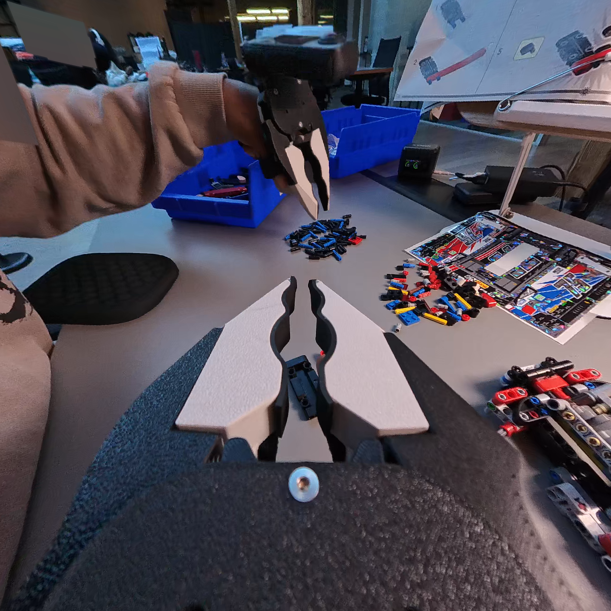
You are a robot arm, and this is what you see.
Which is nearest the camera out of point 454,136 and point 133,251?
point 133,251
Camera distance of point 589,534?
roughly 14.6 centimeters
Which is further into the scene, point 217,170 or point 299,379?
point 217,170
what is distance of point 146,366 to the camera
roughly 25.4 centimeters
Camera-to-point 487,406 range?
roughly 19.9 centimeters
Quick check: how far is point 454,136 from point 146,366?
roughly 462.9 centimeters
